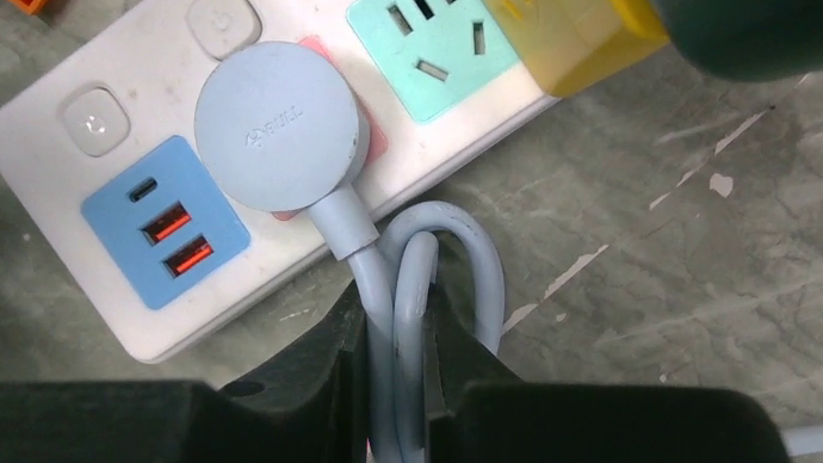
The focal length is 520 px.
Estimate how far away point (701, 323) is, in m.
0.155
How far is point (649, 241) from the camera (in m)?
0.154
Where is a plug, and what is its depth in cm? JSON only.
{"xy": [279, 119], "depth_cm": 10.9}
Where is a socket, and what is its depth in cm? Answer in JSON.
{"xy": [427, 30], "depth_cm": 12.2}
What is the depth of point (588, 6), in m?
0.078
